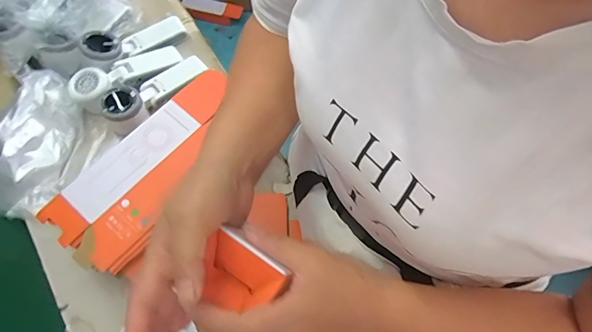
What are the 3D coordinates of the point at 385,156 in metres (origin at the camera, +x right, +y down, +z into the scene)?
(0.053, -0.006, 0.234)

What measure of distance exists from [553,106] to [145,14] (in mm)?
678

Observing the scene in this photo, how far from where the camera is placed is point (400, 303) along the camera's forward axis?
29.9 centimetres

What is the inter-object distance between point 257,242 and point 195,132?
283 mm

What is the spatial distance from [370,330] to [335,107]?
0.16 metres

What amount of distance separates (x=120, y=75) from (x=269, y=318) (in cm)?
49.4

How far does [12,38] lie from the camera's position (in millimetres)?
603

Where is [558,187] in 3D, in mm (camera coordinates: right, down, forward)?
(122, 10, 178)

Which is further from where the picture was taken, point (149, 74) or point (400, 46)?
point (149, 74)

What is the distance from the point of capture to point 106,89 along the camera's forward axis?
2.015 feet

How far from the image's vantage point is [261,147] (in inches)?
13.39

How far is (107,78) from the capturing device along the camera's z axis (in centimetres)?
62.3

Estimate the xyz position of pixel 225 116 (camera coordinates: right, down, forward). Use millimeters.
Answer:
(-57, -41, 337)

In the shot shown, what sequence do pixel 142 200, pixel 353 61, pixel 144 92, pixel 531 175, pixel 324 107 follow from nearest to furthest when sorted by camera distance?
pixel 531 175 < pixel 353 61 < pixel 324 107 < pixel 142 200 < pixel 144 92

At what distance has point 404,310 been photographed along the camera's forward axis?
29.7 cm

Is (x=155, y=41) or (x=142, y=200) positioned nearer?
(x=142, y=200)

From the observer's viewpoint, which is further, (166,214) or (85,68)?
(85,68)

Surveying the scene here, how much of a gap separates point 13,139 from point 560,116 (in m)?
0.63

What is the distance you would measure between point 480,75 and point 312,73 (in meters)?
0.11

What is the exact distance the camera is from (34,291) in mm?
859

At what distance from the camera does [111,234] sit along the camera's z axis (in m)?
0.50

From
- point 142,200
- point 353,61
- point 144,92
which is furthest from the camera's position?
point 144,92

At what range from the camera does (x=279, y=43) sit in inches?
14.02
